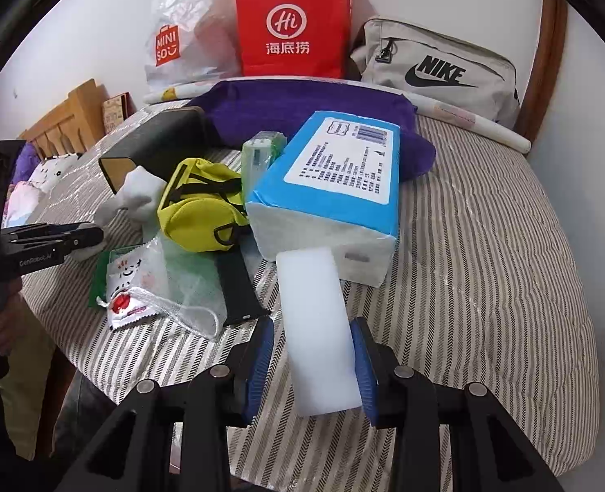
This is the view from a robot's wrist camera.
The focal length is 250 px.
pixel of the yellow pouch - [200, 209]
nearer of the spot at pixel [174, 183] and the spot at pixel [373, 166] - The spot at pixel [373, 166]
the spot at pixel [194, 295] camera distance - 17 centimetres
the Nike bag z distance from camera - 34 centimetres
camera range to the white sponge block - 11 centimetres
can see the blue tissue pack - Yes
